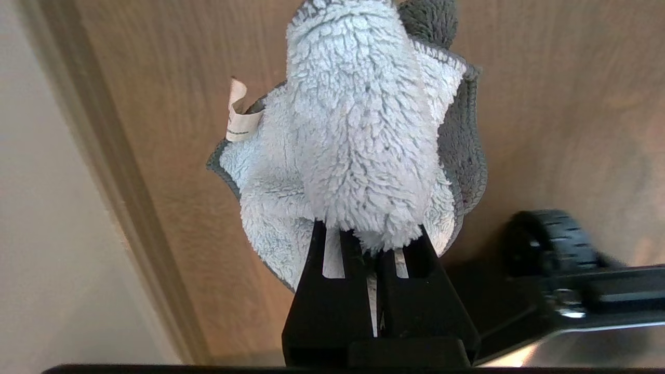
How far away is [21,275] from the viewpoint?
1.132ft

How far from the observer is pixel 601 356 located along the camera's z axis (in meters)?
0.343

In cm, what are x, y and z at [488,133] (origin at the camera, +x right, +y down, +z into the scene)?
(21.5, -8.2, 46.5)

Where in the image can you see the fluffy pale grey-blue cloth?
[358, 114]

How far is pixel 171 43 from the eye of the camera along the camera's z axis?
394 mm

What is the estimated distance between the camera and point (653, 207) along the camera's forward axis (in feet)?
1.725

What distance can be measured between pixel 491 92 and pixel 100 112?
494 millimetres

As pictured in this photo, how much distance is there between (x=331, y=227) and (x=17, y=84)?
1.346ft

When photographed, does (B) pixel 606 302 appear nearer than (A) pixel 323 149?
No

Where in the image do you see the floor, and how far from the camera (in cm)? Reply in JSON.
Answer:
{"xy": [545, 104], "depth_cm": 45.1}

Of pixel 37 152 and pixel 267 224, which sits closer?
pixel 267 224

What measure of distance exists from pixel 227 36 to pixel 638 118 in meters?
0.558

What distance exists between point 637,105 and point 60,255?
0.758 m

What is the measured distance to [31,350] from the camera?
357 mm

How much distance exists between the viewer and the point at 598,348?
1.111 feet

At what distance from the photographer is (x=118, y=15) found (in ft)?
1.236

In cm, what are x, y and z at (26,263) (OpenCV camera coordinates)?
(-32.0, 7.4, 35.0)

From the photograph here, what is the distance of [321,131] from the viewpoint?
3.93 inches

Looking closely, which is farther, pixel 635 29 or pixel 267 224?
pixel 635 29
